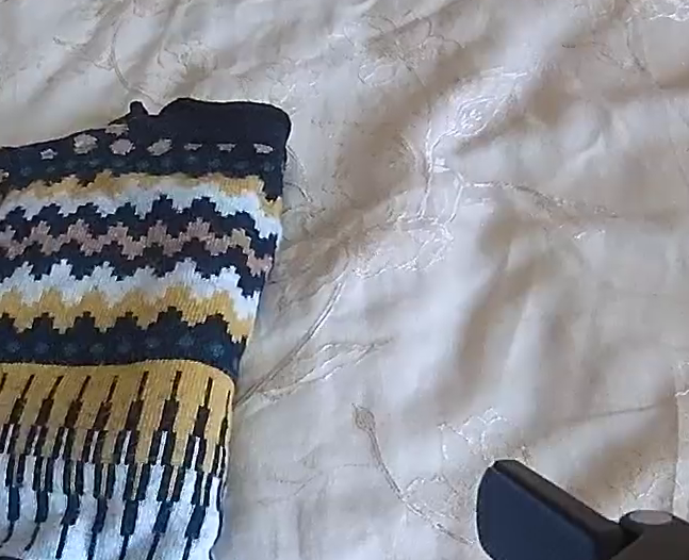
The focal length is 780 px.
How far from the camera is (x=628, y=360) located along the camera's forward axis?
1.074 ft

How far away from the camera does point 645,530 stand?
0.090 m

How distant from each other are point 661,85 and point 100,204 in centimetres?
31.0

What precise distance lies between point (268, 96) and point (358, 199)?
0.295 feet

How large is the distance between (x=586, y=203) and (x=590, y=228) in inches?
0.68

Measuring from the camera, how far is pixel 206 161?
354 mm

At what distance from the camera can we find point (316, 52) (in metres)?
0.450

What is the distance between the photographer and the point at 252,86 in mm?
432

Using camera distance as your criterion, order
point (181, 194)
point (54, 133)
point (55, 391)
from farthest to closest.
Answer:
point (54, 133) > point (181, 194) > point (55, 391)

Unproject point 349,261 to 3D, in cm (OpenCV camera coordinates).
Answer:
(0.2, -0.8, 35.6)

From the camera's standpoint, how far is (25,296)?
12.09 inches

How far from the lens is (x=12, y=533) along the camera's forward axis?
258 mm

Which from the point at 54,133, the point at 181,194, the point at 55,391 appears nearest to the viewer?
the point at 55,391

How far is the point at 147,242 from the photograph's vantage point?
325 mm

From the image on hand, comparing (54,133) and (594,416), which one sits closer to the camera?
(594,416)

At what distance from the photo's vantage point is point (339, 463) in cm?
30.5

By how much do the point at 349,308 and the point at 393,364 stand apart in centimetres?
3.2

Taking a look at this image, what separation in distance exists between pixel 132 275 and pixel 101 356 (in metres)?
0.039

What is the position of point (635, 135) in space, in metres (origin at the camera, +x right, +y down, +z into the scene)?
(0.156, -0.075, 0.399)

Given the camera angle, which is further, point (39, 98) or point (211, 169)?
point (39, 98)

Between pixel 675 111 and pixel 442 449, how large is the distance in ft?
0.757

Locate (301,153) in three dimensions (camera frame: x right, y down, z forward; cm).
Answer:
(-2.1, -6.5, 40.6)
